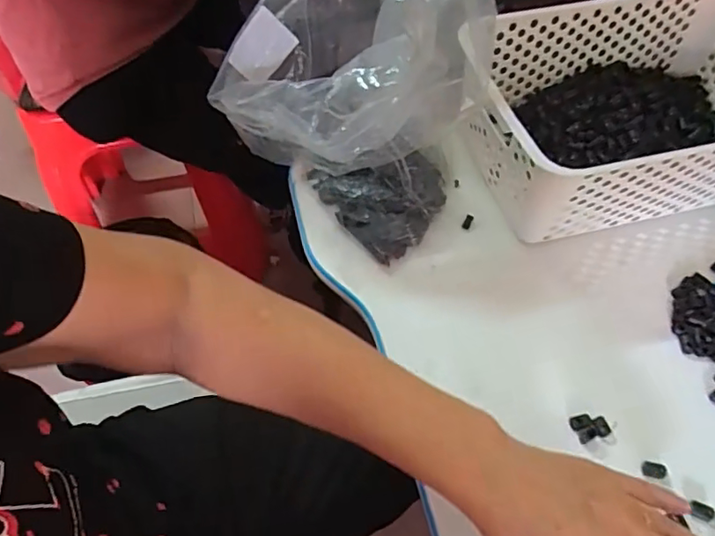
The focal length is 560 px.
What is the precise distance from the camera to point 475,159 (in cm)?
56.7

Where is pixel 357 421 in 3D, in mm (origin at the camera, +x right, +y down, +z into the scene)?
(-1, 92, 329)

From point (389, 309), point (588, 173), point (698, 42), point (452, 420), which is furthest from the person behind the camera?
point (698, 42)

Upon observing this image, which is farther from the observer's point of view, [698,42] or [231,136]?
[231,136]

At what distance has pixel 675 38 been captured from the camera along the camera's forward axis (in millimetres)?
640

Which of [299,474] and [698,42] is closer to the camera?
[299,474]

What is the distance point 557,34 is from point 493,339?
334mm

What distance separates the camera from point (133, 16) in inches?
31.67

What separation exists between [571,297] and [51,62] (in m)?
0.76

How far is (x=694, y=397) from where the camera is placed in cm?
45.1

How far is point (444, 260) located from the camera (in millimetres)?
520

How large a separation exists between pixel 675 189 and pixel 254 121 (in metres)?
0.39

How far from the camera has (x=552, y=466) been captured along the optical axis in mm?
331

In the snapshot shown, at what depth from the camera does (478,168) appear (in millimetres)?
565

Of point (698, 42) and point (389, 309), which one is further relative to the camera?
point (698, 42)

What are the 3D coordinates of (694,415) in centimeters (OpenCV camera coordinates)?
(26.6, 11.7, 44.3)

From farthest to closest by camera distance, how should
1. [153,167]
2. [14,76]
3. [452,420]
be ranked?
[153,167], [14,76], [452,420]

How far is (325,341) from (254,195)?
626mm

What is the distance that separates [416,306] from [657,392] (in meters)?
0.21

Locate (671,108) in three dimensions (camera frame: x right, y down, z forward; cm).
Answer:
(34.0, -17.2, 61.7)

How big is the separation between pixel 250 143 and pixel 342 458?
1.029 feet

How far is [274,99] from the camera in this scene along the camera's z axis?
1.671 ft

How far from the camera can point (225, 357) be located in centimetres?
32.6
